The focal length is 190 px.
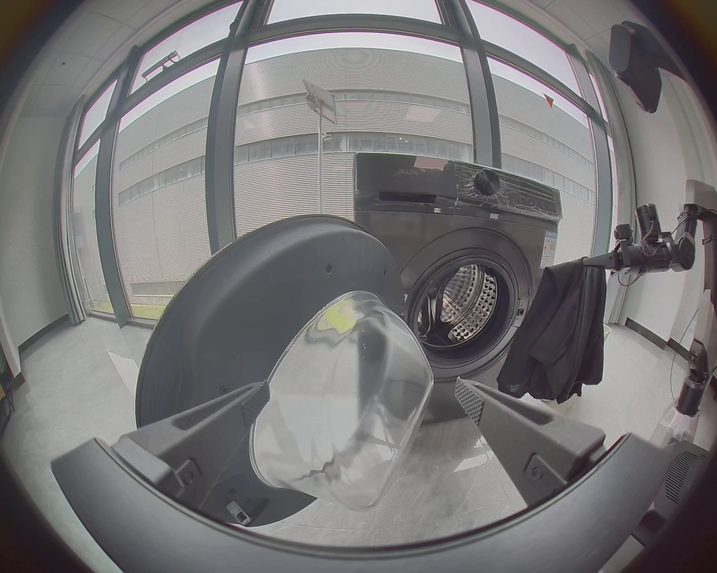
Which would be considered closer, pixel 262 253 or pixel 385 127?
pixel 262 253

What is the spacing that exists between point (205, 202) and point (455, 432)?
1614mm

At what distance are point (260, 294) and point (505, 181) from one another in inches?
21.45

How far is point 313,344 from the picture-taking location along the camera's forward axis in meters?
0.18

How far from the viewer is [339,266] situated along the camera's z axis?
0.630 feet

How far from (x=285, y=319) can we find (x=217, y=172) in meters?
1.13

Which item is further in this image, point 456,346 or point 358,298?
point 456,346

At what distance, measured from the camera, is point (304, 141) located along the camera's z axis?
87.5 cm

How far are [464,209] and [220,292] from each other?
1.486 ft

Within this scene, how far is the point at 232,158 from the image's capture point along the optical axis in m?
0.86

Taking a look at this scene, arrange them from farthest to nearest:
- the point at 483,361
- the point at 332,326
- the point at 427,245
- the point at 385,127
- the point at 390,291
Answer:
the point at 385,127 > the point at 483,361 > the point at 427,245 > the point at 390,291 > the point at 332,326

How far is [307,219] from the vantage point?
0.549 ft

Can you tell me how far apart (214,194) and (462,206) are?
1.10m

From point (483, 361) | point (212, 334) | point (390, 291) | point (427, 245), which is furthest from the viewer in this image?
point (483, 361)

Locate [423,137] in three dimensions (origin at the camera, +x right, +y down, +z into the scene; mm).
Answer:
(357, -810, 856)

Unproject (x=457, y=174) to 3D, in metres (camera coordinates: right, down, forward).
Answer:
(0.215, -0.244, 0.354)

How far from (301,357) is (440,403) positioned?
613mm

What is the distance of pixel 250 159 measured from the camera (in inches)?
35.06

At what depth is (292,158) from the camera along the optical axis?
90.1 centimetres

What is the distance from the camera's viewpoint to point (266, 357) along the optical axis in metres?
0.14

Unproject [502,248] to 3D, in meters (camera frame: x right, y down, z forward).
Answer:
(0.362, -0.097, 0.412)

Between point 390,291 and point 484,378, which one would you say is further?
point 484,378

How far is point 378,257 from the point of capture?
263mm
